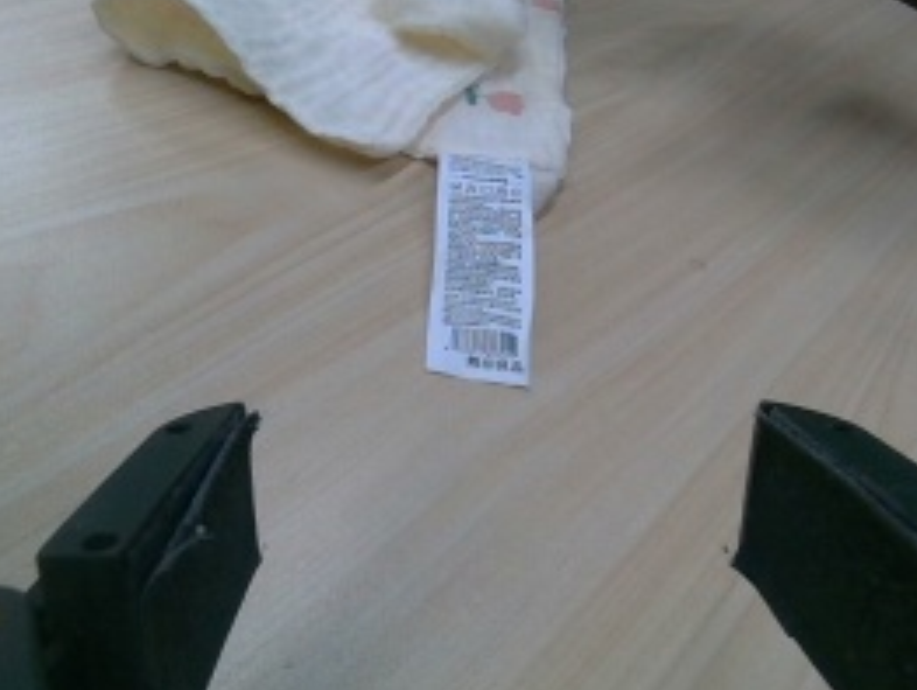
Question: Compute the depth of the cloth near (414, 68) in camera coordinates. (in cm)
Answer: ~27.1cm.

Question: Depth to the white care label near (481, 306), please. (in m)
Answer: ~0.209m.

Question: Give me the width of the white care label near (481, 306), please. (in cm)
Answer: ~2.8cm.

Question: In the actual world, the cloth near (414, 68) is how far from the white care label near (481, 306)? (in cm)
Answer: ~11.4cm.

